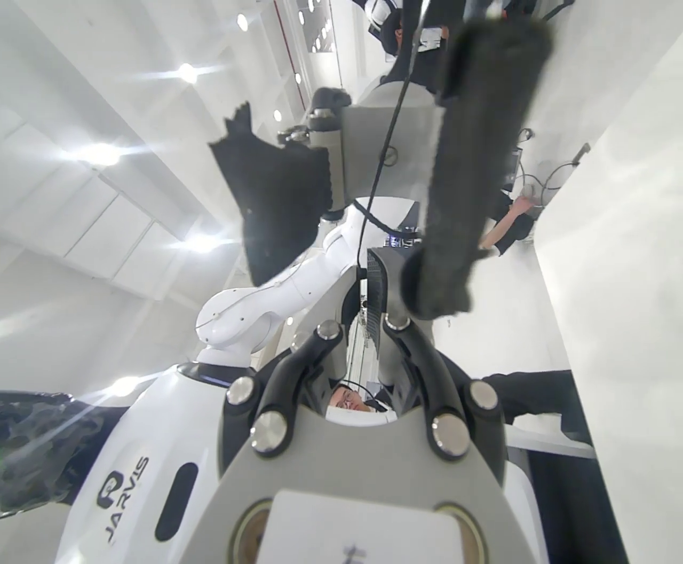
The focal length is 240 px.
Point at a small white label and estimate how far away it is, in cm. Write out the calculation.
Position in the image: (309, 527)
Edges: (267, 527), (458, 527)
Span in pixels = 458 - 267 = 191 px
Real span ≈ 3.6 cm
Distance = focal length · real span / span in pixels = 240 · 3.6 / 191 = 4.5 cm
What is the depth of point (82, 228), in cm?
296.5
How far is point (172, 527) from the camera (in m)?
0.276
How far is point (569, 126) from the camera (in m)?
1.343
